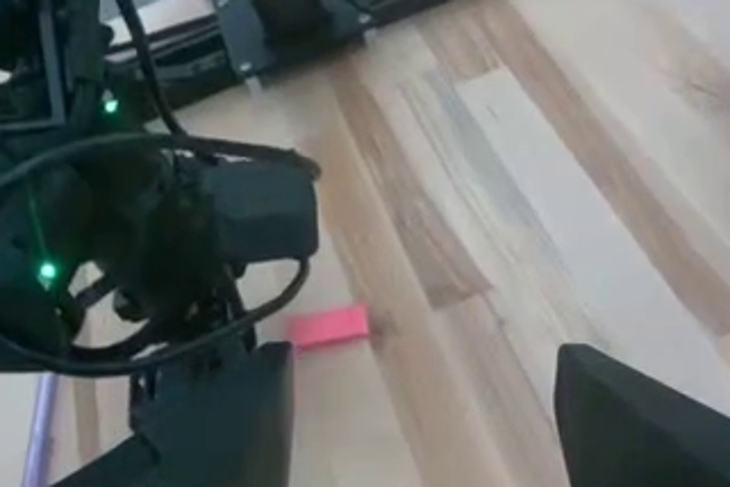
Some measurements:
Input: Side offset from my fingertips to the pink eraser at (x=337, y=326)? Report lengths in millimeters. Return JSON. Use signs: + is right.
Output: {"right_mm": -23}
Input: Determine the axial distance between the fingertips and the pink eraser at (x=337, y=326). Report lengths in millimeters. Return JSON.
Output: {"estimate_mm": 319}
